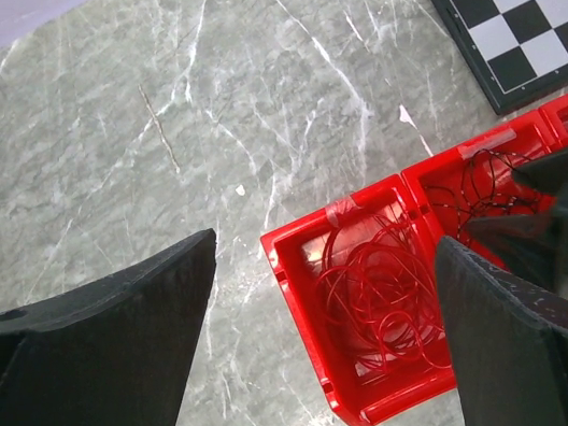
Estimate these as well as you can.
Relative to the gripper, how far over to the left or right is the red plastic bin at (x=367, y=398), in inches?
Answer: Right 1.1 in
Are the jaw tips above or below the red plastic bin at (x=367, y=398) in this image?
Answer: Above
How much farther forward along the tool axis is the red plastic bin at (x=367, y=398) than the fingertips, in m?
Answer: 0.007 m
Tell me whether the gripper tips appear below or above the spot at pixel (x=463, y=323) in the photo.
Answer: Above
